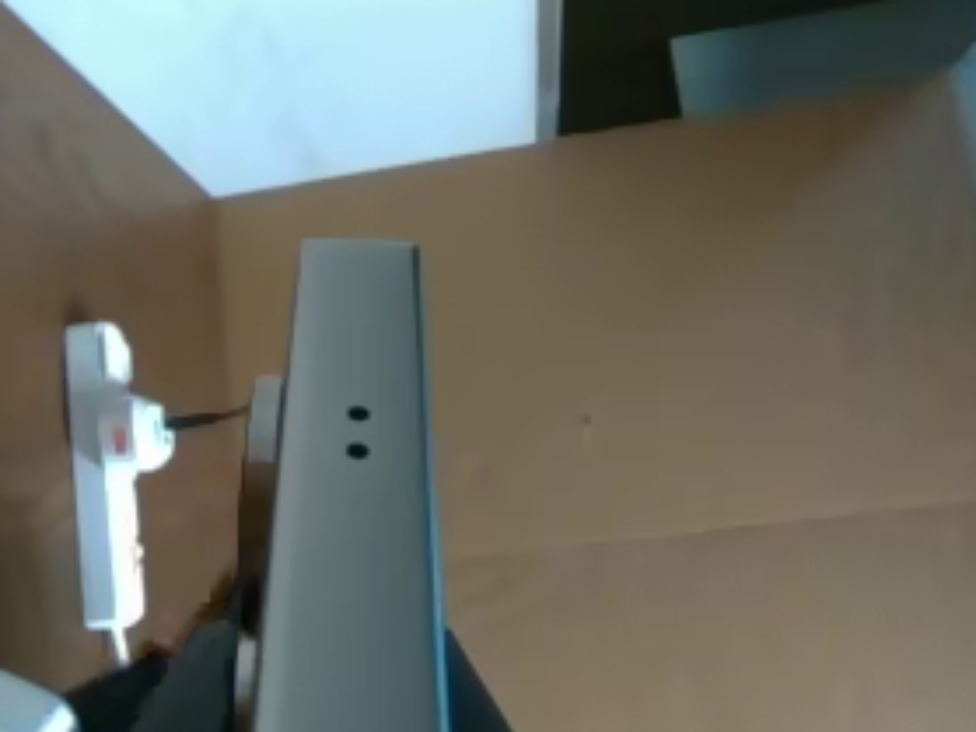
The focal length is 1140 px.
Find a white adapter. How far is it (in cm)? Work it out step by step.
Location: (124, 439)
Opposite edges: (112, 328), (136, 618)
Apparent size = √((136 − 112)² + (618 − 328)²) = 291 px
True size ≈ 20.2 cm
Distance = focal length × true size ÷ apparent size = 1140 × 20.2 ÷ 291 = 79.1 cm
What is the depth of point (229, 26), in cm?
86.9
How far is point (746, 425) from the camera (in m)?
1.084
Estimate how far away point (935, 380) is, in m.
1.054
